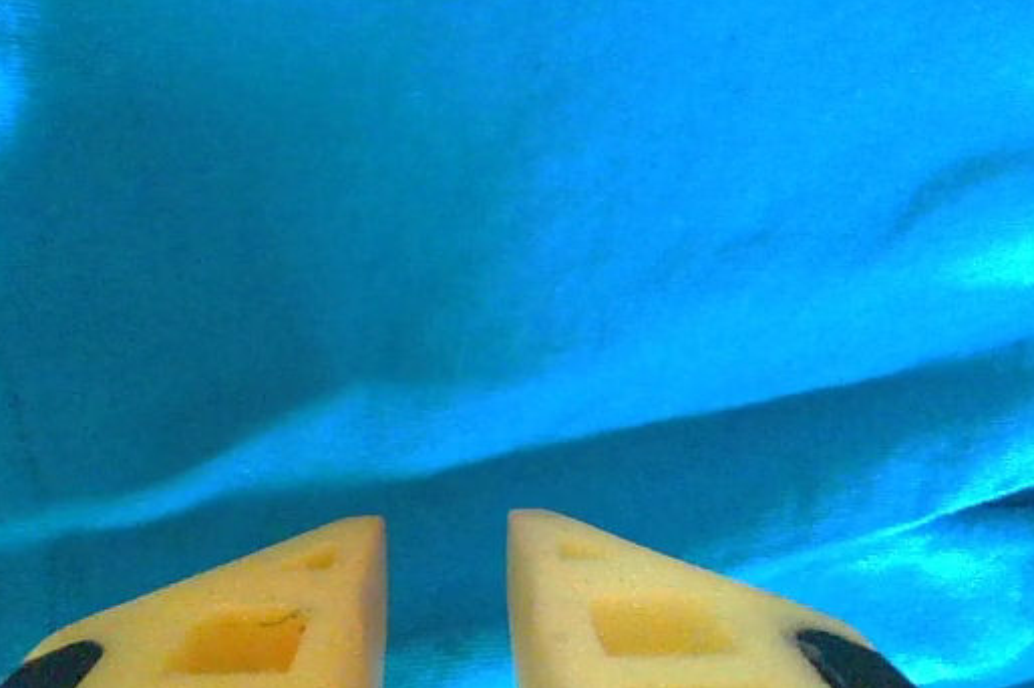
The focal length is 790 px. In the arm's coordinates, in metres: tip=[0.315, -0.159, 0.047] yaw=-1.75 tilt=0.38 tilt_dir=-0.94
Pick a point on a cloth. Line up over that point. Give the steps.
Cloth: at (433, 163)
Going straight down, the gripper lands at: (398, 460)
Error right in the picture ≈ 0.004 m
Error up in the picture ≈ 0.045 m
Picture right, in the arm's axes = (cos(yaw), sin(yaw)) = (cos(-1.75), sin(-1.75)) = (-0.178, -0.984)
Picture up, in the arm's axes = (-sin(yaw), cos(yaw)) = (0.984, -0.178)
Move = error right · picture right + error up · picture up = 0.004 · (-0.178, -0.984) + 0.045 · (0.984, -0.178) = (0.044, -0.012) m
Goal = tip + move = (0.315, -0.159) + (0.044, -0.012) = (0.359, -0.171) m
Distance to move = √(0.044² + (-0.012)²) = 0.046 m
Lined up already (within 0.02 m)? 0.046 ≥ 0.02, so no
